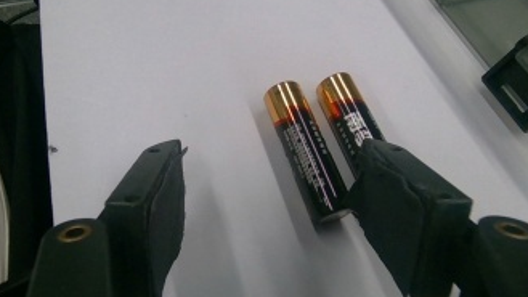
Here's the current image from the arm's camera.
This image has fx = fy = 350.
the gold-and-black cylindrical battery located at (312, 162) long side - 2.0in.
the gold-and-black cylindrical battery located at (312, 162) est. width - 0.5in.
